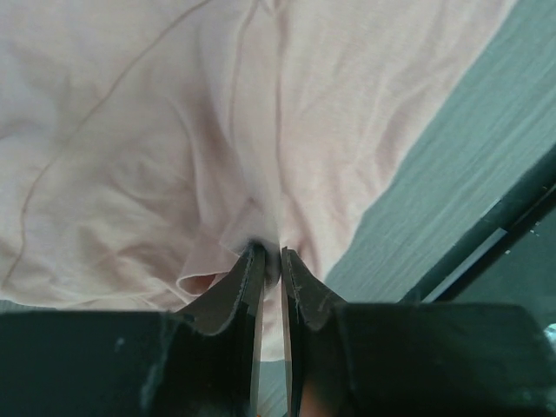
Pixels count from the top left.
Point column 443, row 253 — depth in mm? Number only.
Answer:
259
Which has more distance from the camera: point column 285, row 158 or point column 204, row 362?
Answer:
point column 285, row 158
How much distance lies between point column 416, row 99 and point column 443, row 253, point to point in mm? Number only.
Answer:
127
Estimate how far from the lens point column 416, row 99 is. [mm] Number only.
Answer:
190
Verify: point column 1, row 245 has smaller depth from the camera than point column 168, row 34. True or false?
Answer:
false
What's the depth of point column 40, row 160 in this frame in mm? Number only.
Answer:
181
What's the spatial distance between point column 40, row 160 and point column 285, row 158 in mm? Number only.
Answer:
133
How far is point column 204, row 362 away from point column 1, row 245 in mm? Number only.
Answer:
212
